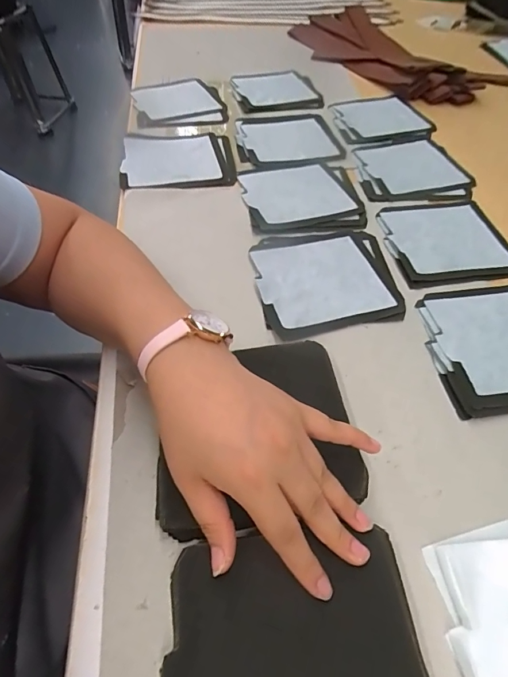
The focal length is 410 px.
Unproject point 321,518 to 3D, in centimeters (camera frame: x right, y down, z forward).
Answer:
(4.0, 10.6, 24.2)

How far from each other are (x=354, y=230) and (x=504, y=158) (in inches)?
17.76

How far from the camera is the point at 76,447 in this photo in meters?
0.392

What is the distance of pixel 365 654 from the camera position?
0.728 feet

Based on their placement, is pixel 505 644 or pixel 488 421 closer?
pixel 505 644

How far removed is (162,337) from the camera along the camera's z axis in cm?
25.9

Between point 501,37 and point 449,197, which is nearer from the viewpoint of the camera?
point 449,197

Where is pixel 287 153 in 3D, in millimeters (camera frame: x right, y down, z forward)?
(46, -253, 563)

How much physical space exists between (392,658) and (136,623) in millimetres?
142

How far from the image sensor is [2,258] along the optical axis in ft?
0.966

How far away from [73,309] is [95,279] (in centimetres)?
3.0

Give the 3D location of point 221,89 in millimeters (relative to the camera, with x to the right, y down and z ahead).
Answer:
(-55, -420, 696)

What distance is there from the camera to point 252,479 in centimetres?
22.2

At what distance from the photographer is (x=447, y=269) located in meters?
0.426

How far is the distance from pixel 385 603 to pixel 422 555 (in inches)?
1.69

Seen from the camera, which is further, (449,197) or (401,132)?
(401,132)

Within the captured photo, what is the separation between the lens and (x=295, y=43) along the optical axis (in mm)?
897

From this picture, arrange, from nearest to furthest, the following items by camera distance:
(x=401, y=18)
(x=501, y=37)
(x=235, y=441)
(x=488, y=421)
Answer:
(x=235, y=441) < (x=488, y=421) < (x=501, y=37) < (x=401, y=18)

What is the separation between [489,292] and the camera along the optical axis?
408mm

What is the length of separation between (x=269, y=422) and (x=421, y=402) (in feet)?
0.501

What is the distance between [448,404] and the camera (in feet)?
1.071

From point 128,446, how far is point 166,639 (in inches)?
4.76

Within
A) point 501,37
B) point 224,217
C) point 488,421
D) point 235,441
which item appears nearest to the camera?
point 235,441
